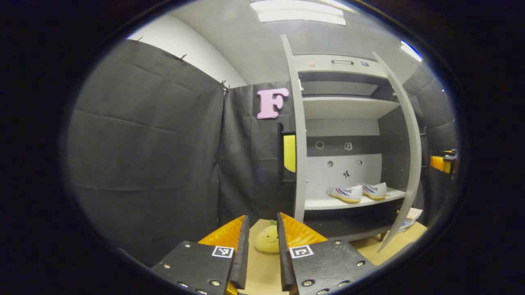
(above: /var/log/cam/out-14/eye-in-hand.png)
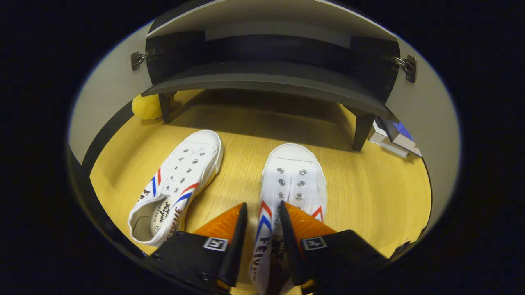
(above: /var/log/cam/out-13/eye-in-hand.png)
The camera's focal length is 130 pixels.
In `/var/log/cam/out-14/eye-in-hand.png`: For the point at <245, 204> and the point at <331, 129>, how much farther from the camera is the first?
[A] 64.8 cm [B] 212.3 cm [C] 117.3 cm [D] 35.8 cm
[D]

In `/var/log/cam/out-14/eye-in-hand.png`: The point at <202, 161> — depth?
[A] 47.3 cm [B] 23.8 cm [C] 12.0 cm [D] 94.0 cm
[D]

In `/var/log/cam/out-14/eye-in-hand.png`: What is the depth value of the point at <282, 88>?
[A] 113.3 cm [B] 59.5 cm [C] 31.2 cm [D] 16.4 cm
[A]

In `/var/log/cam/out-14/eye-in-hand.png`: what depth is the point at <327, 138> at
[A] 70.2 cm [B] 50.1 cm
[A]

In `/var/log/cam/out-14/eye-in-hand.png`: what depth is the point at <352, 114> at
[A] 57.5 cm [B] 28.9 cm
[A]

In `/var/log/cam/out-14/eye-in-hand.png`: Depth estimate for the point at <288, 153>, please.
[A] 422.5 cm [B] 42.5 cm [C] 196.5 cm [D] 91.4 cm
[D]

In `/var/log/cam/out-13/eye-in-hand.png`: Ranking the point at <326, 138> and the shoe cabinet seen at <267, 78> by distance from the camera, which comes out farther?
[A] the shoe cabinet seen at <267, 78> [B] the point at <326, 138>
[B]

